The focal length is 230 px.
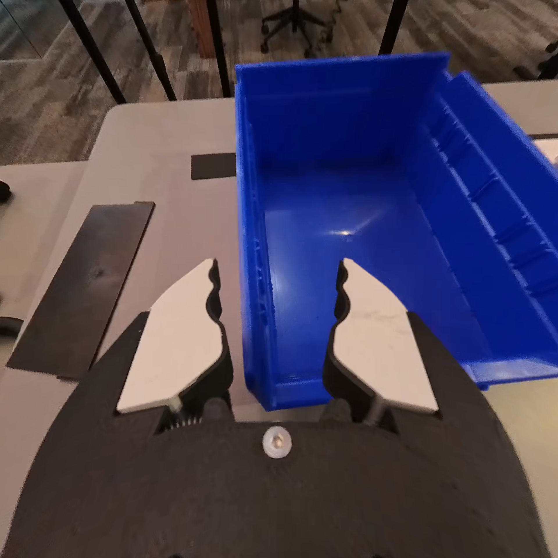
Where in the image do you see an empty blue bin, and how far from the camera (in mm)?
(347, 126), 279 mm

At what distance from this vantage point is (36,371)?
0.199m

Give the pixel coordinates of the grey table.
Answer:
(169,136)

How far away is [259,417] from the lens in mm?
184

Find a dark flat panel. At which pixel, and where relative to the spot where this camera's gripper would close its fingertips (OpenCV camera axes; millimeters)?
(87, 286), offset (-189, 18, 89)

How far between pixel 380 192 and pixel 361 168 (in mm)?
44

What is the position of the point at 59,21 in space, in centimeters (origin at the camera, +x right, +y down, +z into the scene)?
(-218.1, -255.9, 232.8)

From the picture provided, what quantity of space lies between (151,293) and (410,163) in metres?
0.329

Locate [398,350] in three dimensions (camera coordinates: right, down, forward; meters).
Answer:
(0.037, 0.023, 0.074)

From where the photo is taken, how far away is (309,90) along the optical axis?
24.3 centimetres

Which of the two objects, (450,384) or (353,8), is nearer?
(450,384)

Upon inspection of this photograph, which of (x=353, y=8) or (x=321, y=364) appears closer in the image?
(x=321, y=364)

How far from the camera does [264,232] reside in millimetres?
242

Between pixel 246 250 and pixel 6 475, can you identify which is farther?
pixel 6 475

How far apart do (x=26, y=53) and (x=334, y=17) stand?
2875 millimetres

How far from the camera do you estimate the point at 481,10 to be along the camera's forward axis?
2.439m

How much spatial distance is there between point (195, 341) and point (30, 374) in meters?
0.228

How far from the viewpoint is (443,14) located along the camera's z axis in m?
2.400

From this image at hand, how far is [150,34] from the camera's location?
220.6 cm

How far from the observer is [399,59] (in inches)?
8.92
